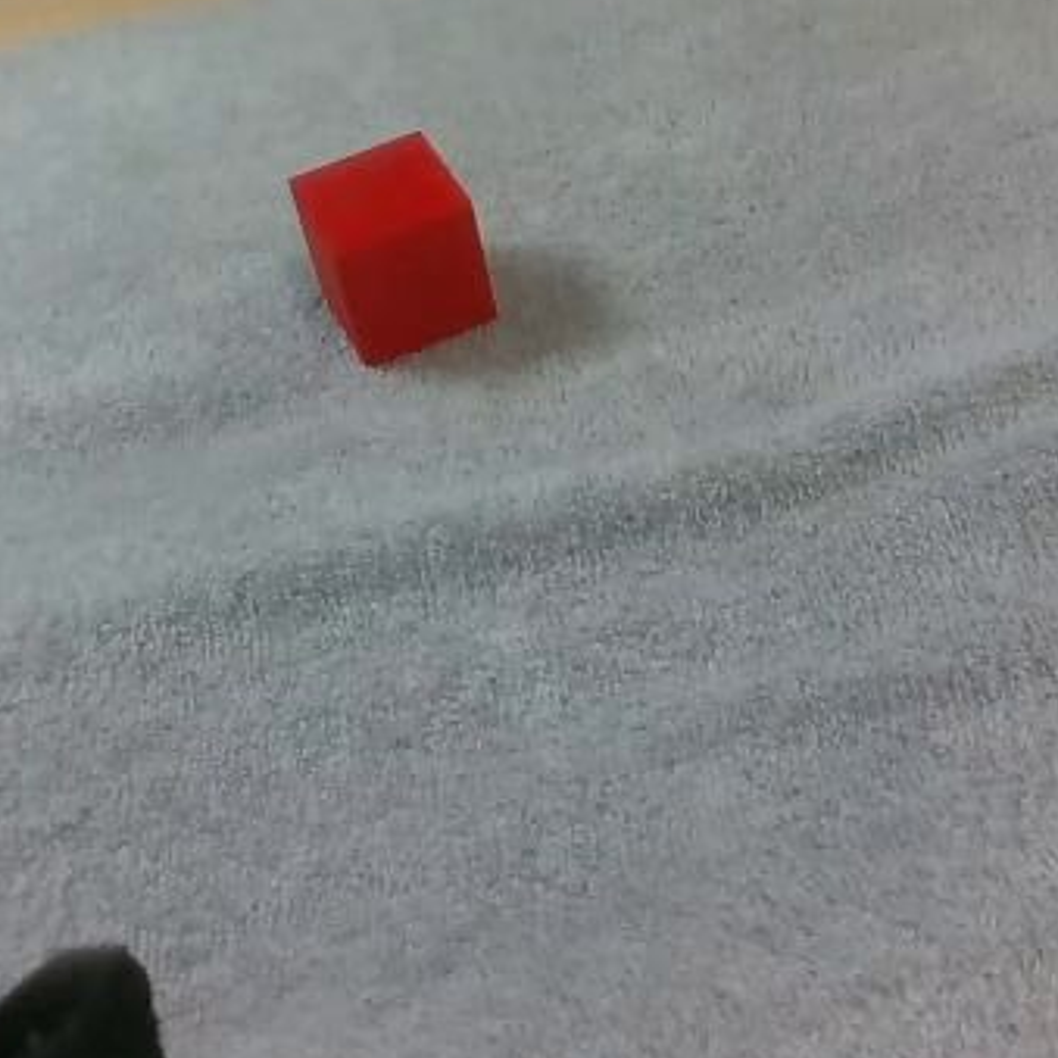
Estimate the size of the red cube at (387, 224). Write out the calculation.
Real size ≈ 5.1 cm
Edges: (361, 154), (432, 341)
Size in the image = √((432 - 361)² + (341 - 154)²) = 200 px
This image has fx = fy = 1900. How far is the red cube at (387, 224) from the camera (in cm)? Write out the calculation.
Depth = focal length × real size / size in the image = 1900 × 5.1 / 200 = 48.5 cm
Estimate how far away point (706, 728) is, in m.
0.398
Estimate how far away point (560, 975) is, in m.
0.362
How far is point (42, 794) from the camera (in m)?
0.409
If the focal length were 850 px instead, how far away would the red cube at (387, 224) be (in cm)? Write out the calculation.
Depth = focal length × real size / size in the image = 850 × 5.1 / 200 = 21.7 cm
